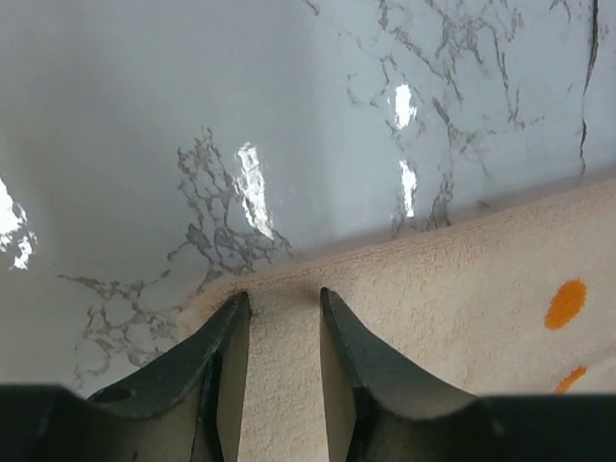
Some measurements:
Teleop check — nudging the hand 20 mm forward, would it still be short of the cream towel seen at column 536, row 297?
(a) No
(b) Yes

b

Which way to the cream towel from the tool tip, left or right?
(a) left
(b) right

b

